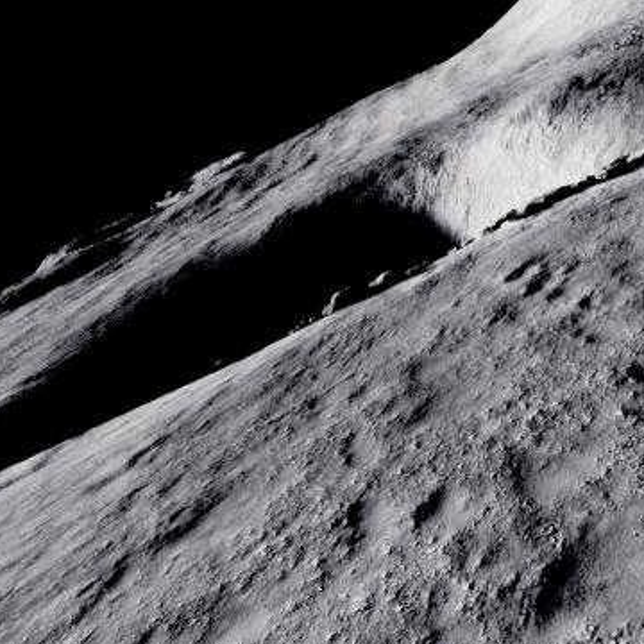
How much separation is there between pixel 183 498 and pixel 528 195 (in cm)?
7056

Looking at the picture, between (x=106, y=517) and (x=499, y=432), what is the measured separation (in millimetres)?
7661

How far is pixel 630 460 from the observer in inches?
246

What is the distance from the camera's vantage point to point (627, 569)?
505 centimetres

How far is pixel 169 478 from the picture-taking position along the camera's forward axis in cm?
1120

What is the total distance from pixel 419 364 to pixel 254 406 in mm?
3968

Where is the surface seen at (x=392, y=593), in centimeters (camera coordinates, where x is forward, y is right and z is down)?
(592, 74, 288)

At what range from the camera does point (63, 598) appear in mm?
8727

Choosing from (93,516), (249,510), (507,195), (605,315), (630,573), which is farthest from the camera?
(507,195)

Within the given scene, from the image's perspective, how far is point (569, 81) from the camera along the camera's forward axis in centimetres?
8193

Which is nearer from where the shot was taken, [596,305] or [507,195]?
[596,305]

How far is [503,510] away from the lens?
6.37 m

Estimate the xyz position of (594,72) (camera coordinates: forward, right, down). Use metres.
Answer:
(78.95, 35.37, -32.21)

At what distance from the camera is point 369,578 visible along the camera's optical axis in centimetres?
627

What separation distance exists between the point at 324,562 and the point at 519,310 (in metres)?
6.47

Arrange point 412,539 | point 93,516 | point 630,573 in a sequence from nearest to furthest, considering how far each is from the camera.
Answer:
point 630,573, point 412,539, point 93,516

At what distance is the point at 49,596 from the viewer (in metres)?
8.98

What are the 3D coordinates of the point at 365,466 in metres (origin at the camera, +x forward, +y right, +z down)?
(8.43, 0.63, 2.17)

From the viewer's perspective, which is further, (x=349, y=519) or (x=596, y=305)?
(x=596, y=305)

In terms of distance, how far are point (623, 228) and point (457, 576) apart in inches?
380

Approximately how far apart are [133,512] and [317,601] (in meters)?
5.53

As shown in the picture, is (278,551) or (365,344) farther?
(365,344)

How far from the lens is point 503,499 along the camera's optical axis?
257 inches
